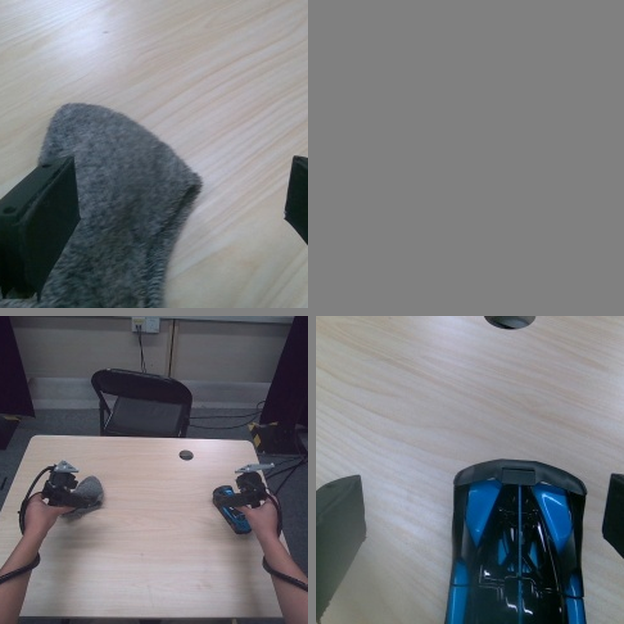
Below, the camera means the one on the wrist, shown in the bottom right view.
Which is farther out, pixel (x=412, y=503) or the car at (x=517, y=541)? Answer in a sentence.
Pixel (x=412, y=503) is the farther one.
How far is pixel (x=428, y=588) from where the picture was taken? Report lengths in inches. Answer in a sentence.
The depth is 6.0 inches.
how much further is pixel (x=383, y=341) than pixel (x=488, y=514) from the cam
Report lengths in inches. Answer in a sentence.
Pixel (x=383, y=341) is 4.3 inches farther back.
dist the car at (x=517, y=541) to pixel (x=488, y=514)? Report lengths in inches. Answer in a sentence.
It's about 0.7 inches.
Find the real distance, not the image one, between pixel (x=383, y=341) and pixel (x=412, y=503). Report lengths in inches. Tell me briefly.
Close to 6.4 inches.
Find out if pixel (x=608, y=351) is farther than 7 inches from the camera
Yes
